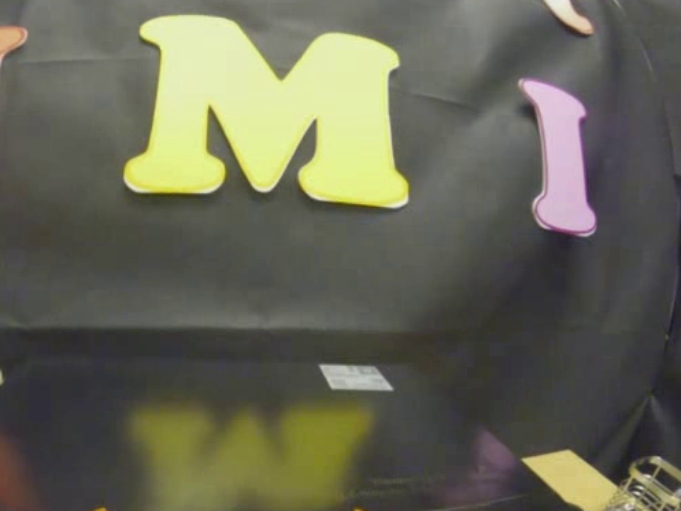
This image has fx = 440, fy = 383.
Answer this for the image: the spot at <552, 306> closer to the camera than the spot at <129, 302>?
A: Yes B: No

B

Answer this for the image: the spot at <226, 162> closer to the camera than the spot at <271, 425>?
A: Yes B: No

B

Work out how far the spot at <174, 178> is from the camera's viewpoint.
A: 11.6 in B: 7.3 in C: 18.5 in D: 4.6 in

C

